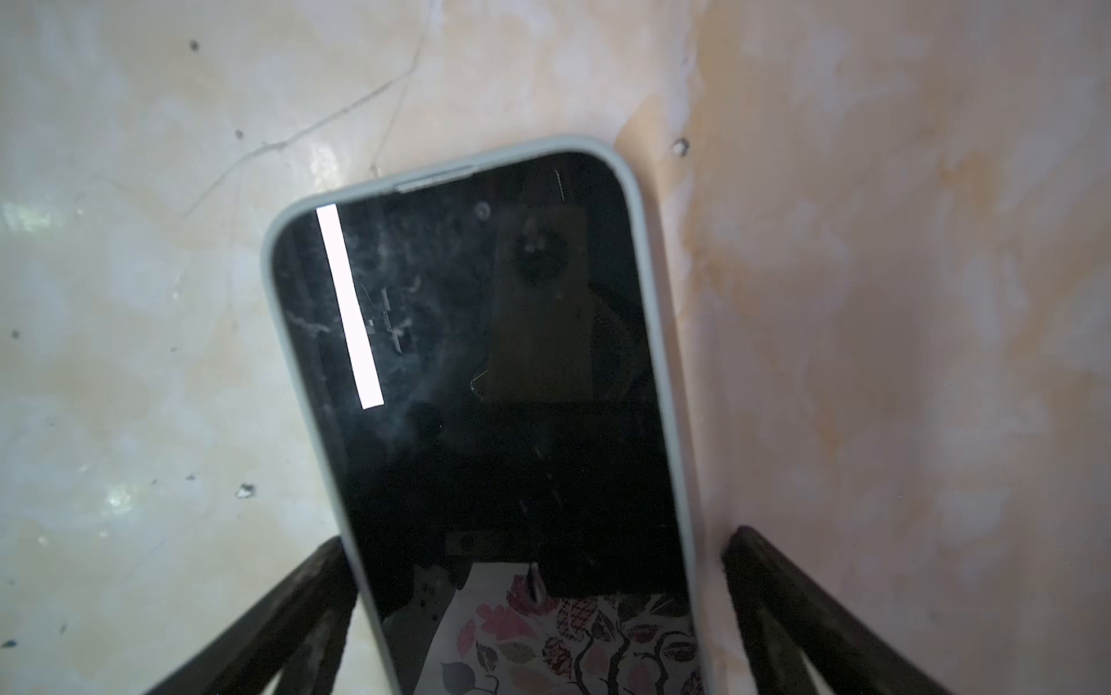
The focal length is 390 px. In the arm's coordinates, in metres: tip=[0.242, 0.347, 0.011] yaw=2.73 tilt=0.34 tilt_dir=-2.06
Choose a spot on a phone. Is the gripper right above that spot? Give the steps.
Phone: pixel (460, 285)
Spot straight below the gripper: (533, 553)
Offset right in the picture ≈ -0.014 m
Offset up in the picture ≈ 0.060 m
Picture right, in the arm's axes = (cos(yaw), sin(yaw)) = (cos(2.73), sin(2.73)) = (-0.916, 0.400)
Picture up, in the arm's axes = (-sin(yaw), cos(yaw)) = (-0.400, -0.916)
Move = offset right * picture right + offset up * picture up = -0.014 * (-0.916, 0.400) + 0.060 * (-0.400, -0.916) = (-0.011, -0.061) m
Goal = tip + move = (0.242, 0.347) + (-0.011, -0.061) = (0.231, 0.286) m
Distance to move = sqrt((-0.011)^2 + (-0.061)^2) = 0.062 m
Lined up (within 0.02 m)? 0.062 >= 0.02, so no
